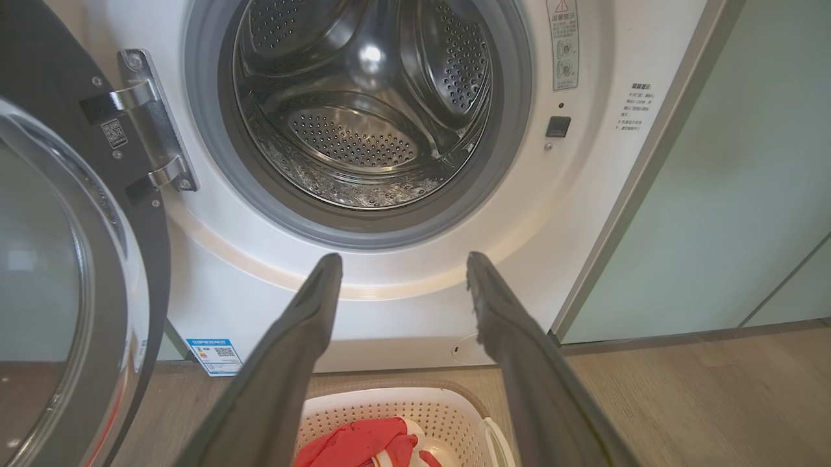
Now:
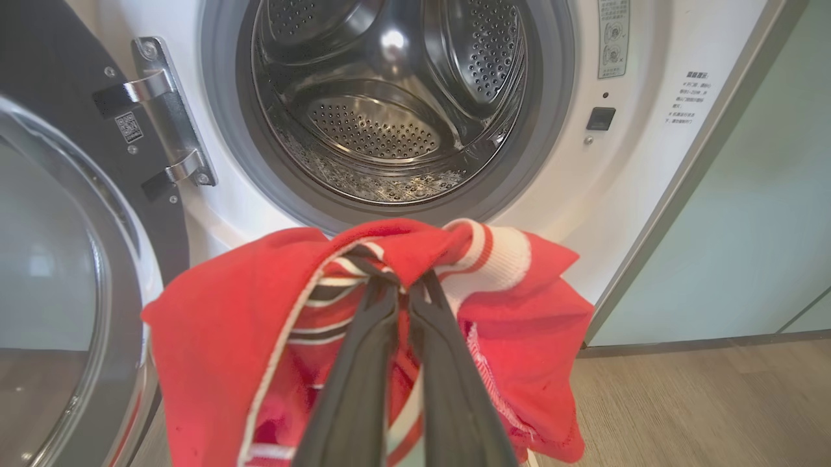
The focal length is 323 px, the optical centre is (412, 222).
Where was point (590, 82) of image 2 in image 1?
[546, 93]
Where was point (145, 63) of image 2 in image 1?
[130, 74]
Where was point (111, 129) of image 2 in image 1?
[98, 135]
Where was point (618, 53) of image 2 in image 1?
[570, 67]
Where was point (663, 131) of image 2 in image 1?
[614, 137]
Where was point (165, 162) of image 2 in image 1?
[148, 167]
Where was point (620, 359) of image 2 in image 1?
[594, 356]
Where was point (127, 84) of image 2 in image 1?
[113, 93]
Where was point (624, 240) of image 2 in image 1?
[586, 239]
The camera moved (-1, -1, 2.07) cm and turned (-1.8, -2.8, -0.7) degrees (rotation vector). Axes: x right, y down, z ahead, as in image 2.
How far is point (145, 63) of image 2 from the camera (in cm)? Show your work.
Same point in image 1: (130, 74)
Lens distortion: too large to triangulate
Depth ≈ 26.4 cm
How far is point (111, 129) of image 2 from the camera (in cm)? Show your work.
Same point in image 1: (98, 135)
Lens distortion: too large to triangulate
Depth ≈ 23.1 cm
